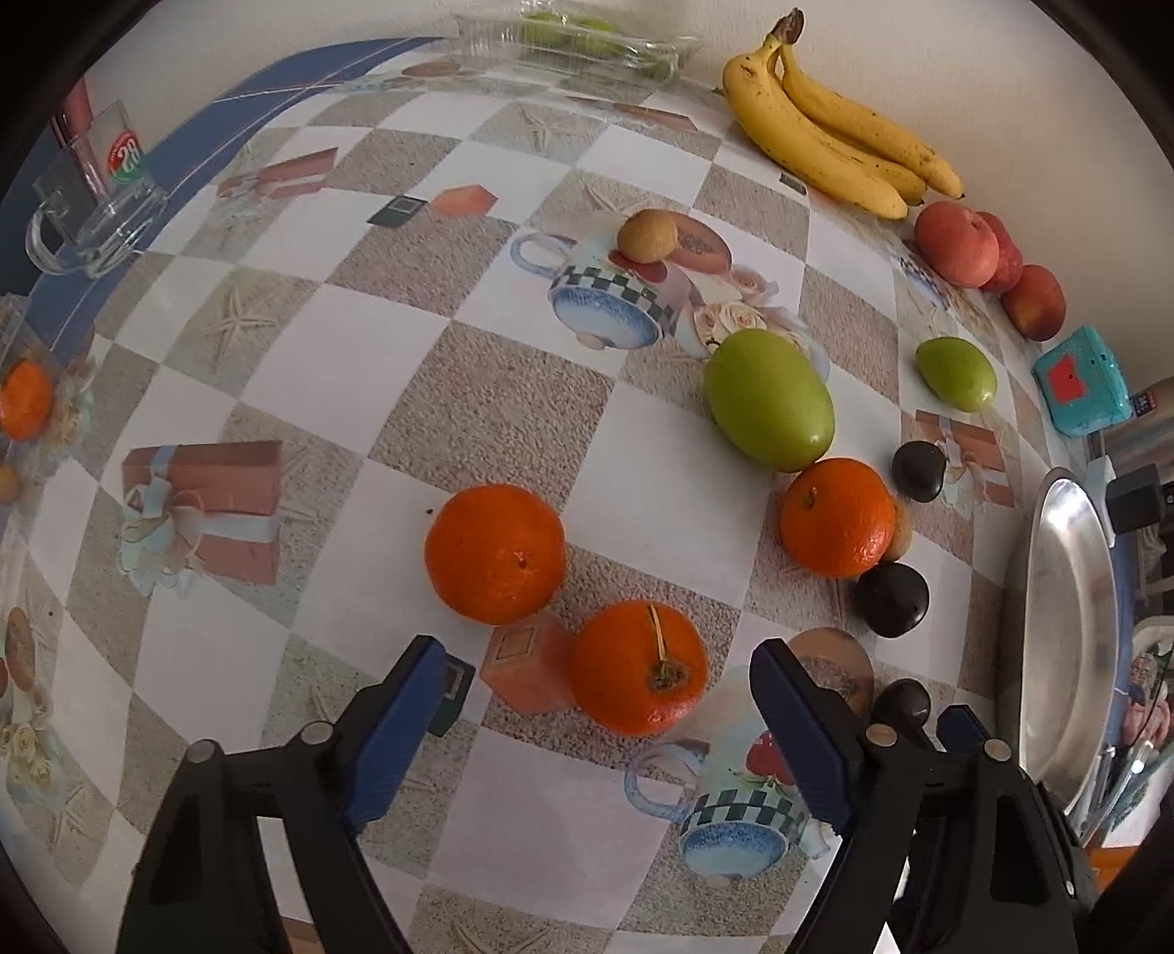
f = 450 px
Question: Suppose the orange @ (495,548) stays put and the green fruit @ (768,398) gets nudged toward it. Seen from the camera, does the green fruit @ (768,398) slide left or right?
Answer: left

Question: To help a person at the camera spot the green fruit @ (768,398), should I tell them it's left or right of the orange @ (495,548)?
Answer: right

